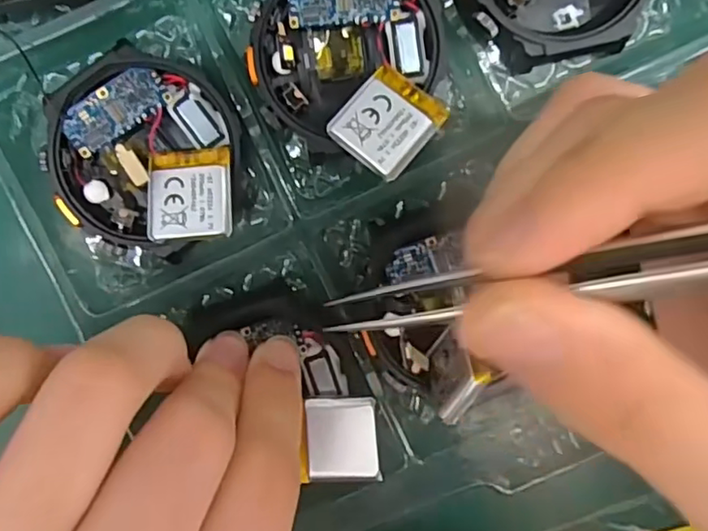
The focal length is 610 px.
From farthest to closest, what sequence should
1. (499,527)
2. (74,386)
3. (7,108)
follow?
(499,527), (7,108), (74,386)

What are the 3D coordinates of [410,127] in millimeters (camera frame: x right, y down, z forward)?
(13, -34, 149)

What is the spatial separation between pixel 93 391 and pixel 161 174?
0.210 feet

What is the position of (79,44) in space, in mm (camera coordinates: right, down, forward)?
(-73, -59, 151)

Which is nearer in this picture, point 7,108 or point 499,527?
point 7,108

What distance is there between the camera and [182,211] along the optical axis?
147 millimetres

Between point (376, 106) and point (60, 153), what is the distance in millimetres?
80

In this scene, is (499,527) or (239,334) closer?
(239,334)

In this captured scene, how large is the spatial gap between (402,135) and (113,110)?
2.85 inches

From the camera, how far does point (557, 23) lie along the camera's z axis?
162mm

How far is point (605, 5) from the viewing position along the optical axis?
163 millimetres

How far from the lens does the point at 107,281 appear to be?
0.160 meters

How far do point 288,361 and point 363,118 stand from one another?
0.213 ft

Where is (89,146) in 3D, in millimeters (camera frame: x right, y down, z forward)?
(-67, -30, 146)

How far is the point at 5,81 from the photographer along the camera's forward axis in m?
0.143

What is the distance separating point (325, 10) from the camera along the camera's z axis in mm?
149

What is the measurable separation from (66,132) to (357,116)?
73 mm

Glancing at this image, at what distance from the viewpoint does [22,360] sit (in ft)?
0.343

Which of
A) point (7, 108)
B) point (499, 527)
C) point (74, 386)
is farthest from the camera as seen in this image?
point (499, 527)

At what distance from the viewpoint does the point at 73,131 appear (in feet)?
0.471

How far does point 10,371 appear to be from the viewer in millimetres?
102

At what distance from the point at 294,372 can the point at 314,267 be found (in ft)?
0.098
